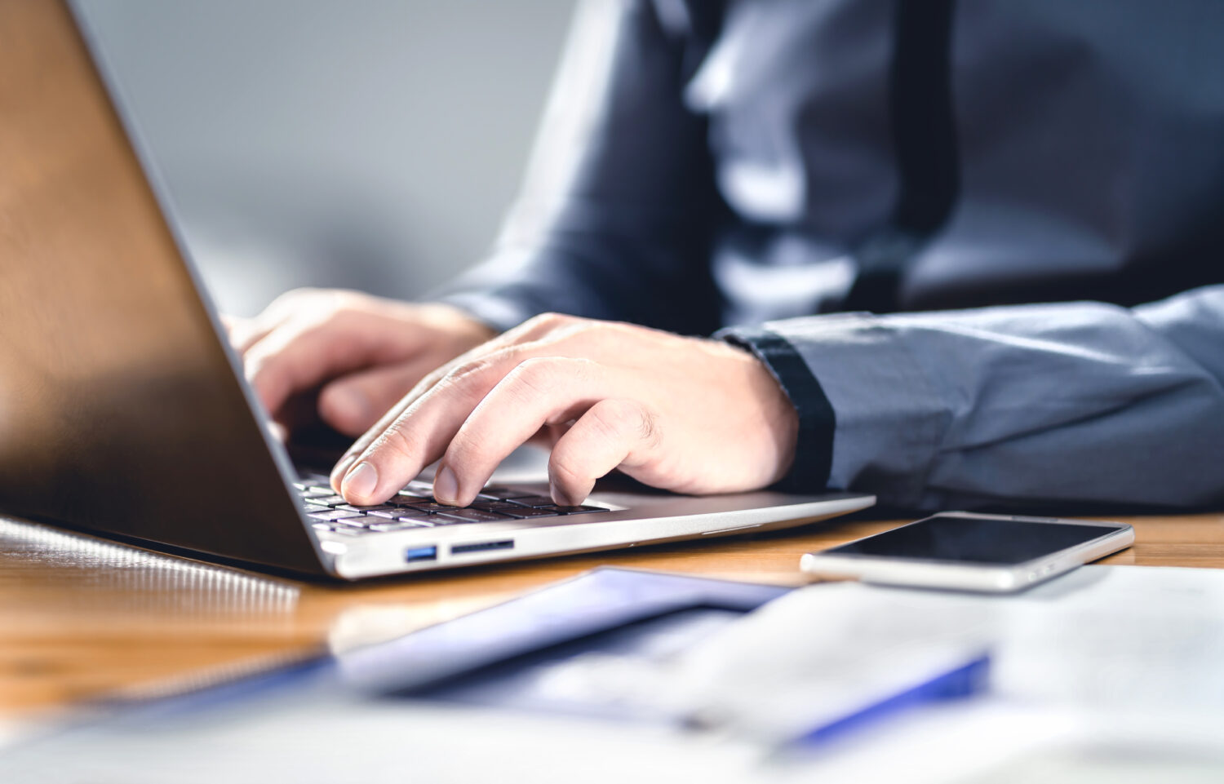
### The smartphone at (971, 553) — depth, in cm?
around 52.9 cm

